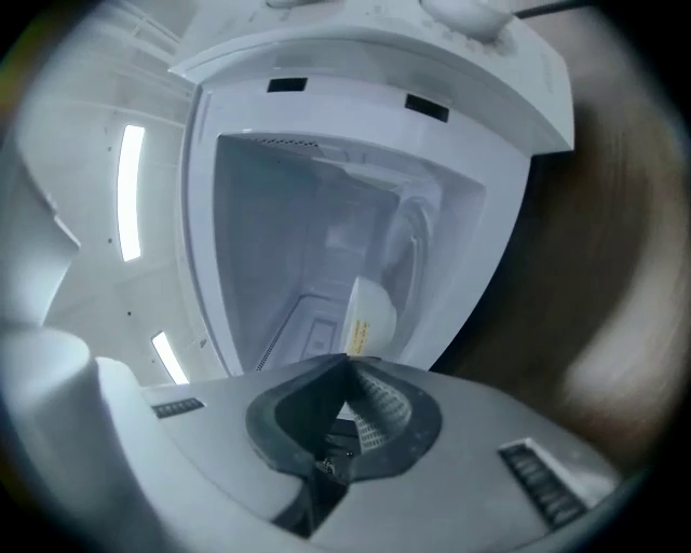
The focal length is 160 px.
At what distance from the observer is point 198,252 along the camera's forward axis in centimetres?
10.1

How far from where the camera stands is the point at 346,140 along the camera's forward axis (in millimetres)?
77

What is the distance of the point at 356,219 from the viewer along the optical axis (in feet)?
1.151

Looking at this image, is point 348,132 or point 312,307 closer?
point 348,132

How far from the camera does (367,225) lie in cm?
35.3

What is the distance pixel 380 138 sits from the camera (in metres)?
0.072

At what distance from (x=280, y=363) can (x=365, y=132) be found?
29.0 cm

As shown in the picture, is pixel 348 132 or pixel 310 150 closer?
pixel 348 132

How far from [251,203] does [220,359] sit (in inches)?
7.33

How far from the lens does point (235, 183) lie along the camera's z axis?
0.099 m

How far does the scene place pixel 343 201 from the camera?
0.334 m

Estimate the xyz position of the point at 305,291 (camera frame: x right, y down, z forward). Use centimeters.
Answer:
(-10.9, 3.9, 40.9)

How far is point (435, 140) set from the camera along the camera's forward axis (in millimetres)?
68

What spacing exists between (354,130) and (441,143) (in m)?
0.048

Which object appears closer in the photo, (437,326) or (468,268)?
(468,268)

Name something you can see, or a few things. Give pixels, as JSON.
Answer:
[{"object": "bowl", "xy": [374, 313]}]

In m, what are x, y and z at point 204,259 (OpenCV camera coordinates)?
(-0.112, -0.013, 0.104)

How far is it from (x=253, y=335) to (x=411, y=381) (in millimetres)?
193
